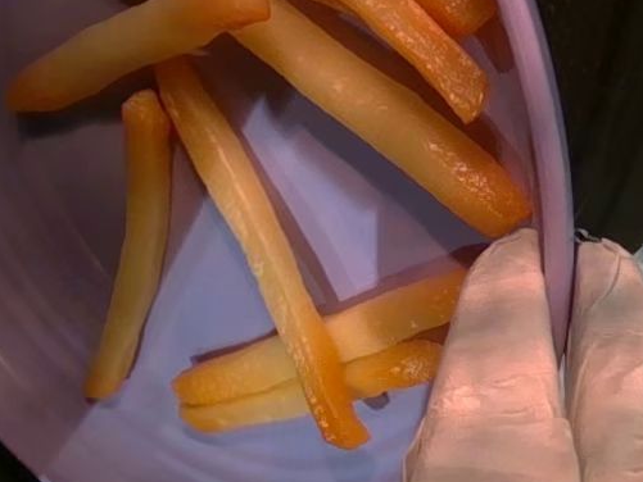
Query: Please compare the point at (368, 133) and the point at (116, 45) and say which is nearer to the camera.
Result: The point at (368, 133)
Query: What's the depth to the point at (8, 255)?
Result: 22.7 centimetres
Query: Give the 3D distance separating the point at (367, 337) and the point at (368, 133).
Result: 4.4 centimetres
Query: What's the as-the-crow-flies distance from the point at (116, 45) to the point at (263, 223)?
Result: 4.9 centimetres
Query: What's the distance from my viewpoint to the point at (263, 223)?
Result: 18.3 centimetres
Query: Is the distance from the camera to the point at (158, 173) smaller than the distance from the camera to the point at (367, 337)?
Result: No
Query: Give me the range from the camera to the point at (424, 62).
Result: 14.4 centimetres
